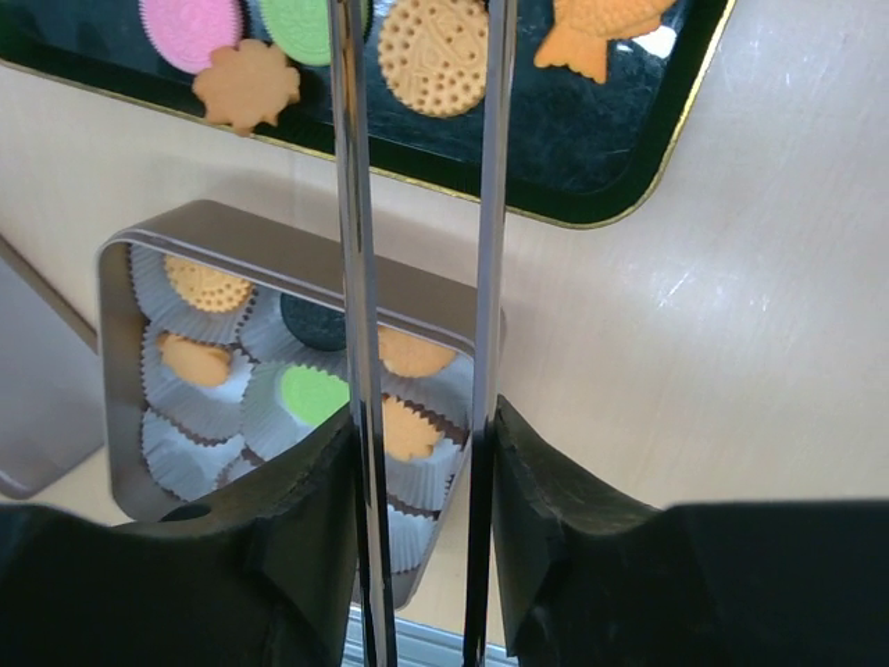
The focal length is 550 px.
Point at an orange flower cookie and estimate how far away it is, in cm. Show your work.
Pixel: (247, 84)
Edge pixels: (204, 102), (295, 68)
Size in pixels = sqrt((295 - 204)^2 + (102 - 68)^2) = 97 px
Physical size ≈ 4.0 cm
Depth = focal length * physical size / size in pixels = 550 * 4.0 / 97 = 22.7 cm
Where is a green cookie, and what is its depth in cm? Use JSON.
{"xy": [297, 27], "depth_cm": 22.0}
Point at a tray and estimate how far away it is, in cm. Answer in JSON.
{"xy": [591, 145], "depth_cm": 22.8}
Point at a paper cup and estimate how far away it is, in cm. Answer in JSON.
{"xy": [186, 468], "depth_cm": 33.8}
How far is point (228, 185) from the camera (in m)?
0.272
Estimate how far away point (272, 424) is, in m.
0.319
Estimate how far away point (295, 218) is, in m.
0.274
